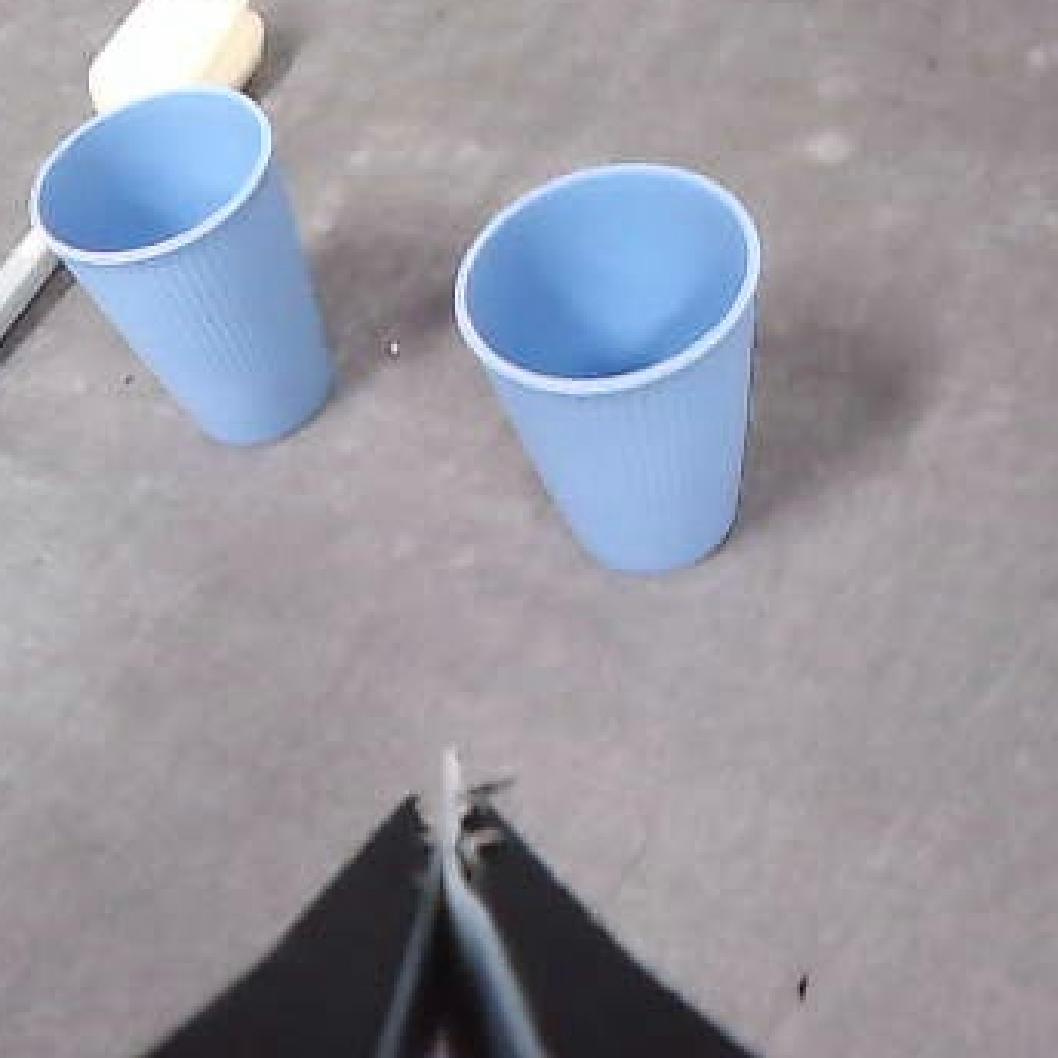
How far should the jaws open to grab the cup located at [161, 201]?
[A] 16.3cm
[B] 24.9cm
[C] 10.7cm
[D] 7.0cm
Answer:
D
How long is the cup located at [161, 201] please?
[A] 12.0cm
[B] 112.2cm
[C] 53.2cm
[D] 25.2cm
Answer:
A
